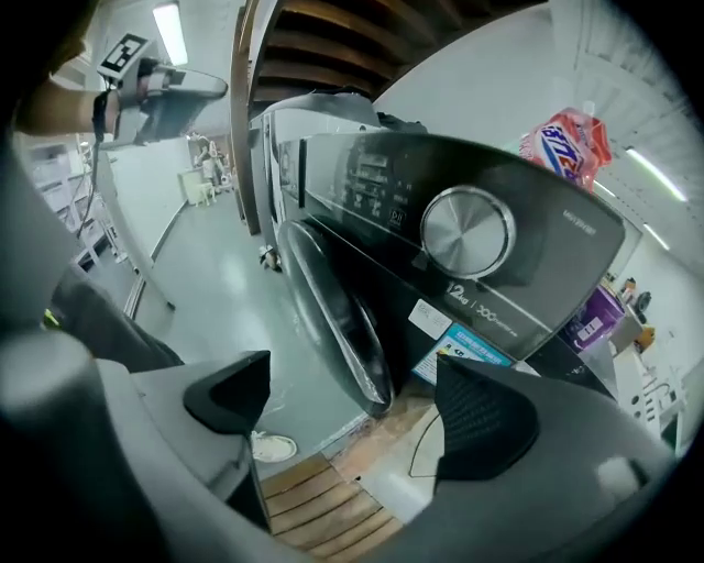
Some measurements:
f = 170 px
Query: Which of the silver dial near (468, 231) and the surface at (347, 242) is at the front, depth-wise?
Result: the silver dial near (468, 231)
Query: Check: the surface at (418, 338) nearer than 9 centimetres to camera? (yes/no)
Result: no
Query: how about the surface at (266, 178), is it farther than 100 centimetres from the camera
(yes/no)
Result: no
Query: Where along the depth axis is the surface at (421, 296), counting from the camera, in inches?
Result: roughly 6.1 inches
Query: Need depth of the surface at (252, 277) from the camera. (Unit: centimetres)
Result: roughly 115.4 centimetres
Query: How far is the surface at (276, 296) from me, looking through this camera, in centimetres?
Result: roughly 104.2 centimetres
